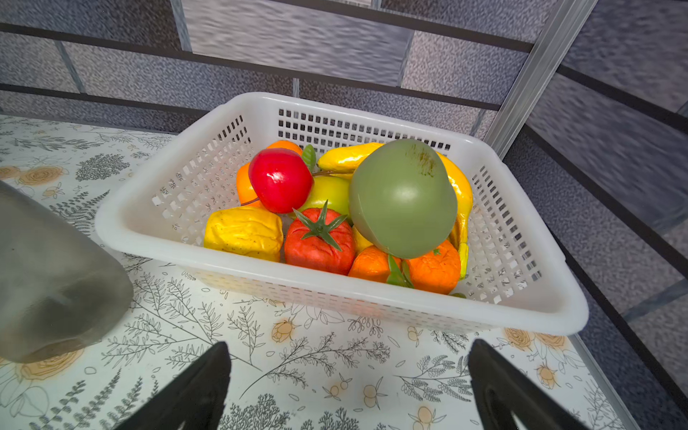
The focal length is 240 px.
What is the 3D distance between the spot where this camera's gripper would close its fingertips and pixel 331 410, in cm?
13.6

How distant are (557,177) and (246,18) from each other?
0.54 meters

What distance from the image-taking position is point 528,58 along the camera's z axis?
1.373 feet

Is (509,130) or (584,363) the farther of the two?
(509,130)

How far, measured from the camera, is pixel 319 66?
0.42 meters

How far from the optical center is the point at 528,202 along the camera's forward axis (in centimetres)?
25.6

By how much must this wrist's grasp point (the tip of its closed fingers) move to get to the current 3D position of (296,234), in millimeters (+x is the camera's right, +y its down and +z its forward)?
(-49, -36, 132)

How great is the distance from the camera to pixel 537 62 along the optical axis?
407mm

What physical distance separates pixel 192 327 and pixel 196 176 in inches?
5.22

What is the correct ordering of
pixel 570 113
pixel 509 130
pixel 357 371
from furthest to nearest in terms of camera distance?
pixel 509 130, pixel 570 113, pixel 357 371

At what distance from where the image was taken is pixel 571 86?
363 millimetres

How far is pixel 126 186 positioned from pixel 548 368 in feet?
1.34

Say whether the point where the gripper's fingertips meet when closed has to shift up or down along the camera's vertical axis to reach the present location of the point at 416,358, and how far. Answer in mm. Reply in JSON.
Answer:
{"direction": "down", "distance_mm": 75}

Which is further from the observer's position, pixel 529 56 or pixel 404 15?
pixel 529 56

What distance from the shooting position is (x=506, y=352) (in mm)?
247

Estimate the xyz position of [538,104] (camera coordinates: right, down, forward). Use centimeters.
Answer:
(34.2, -18.9, 43.1)

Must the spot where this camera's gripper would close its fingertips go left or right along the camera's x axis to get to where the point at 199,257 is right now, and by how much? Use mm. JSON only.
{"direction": "left", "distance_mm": 95}

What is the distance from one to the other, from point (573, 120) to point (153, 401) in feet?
1.71

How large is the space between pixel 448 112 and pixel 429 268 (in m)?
0.37

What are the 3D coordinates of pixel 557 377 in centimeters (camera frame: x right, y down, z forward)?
(20.8, 14.8, 23.7)

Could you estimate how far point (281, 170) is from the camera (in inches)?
8.89

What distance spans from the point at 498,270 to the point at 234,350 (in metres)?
0.26

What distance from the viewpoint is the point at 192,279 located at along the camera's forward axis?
24.8cm

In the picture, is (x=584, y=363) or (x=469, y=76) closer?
(x=584, y=363)

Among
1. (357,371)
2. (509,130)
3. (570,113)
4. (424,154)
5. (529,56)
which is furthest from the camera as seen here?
(509,130)

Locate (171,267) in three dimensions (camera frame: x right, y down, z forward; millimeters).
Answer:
(-186, 50, 253)

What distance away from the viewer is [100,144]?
0.38 metres
